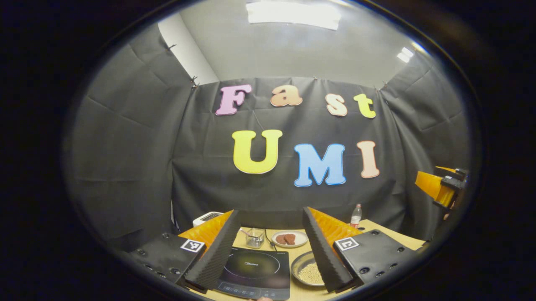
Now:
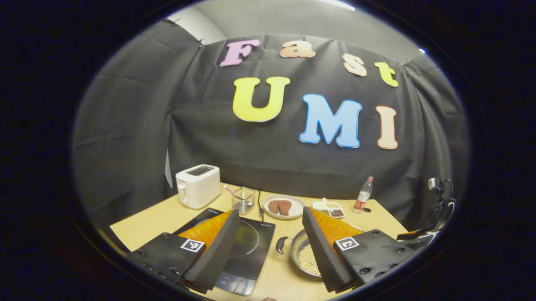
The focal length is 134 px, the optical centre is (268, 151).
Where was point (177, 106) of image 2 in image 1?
[178, 154]
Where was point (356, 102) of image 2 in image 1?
[339, 144]
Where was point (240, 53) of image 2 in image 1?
[234, 101]
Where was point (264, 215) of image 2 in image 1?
[275, 247]
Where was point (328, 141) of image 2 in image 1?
[319, 183]
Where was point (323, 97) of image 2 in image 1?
[311, 145]
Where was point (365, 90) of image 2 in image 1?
[347, 128]
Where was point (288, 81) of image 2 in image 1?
[281, 133]
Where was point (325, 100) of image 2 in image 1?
[313, 148]
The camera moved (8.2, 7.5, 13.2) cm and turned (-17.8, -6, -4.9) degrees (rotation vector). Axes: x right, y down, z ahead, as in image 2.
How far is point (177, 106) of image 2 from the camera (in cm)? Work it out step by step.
Same point in image 1: (178, 154)
Lens distortion: too large to triangulate
Depth ≈ 86.4 cm
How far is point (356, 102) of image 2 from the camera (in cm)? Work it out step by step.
Same point in image 1: (339, 144)
Lens distortion: too large to triangulate
Depth ≈ 65.9 cm
